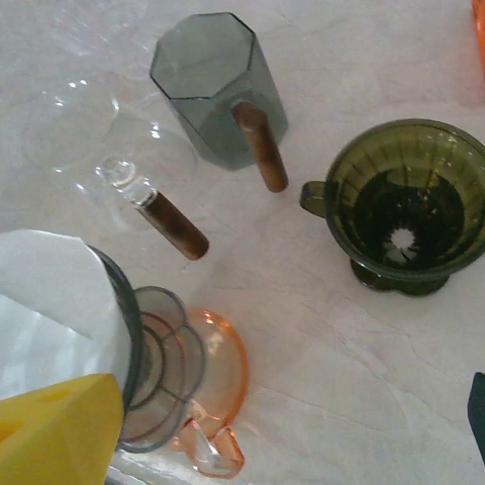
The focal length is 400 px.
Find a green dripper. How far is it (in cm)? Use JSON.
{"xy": [416, 202], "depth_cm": 29.2}
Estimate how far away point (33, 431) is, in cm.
6.5
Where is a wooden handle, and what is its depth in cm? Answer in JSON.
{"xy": [262, 148], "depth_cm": 28.0}
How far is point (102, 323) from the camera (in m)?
0.155
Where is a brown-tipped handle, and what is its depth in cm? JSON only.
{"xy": [177, 227], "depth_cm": 28.5}
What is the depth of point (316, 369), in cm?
29.5
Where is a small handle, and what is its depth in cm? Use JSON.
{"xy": [216, 454], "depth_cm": 22.9}
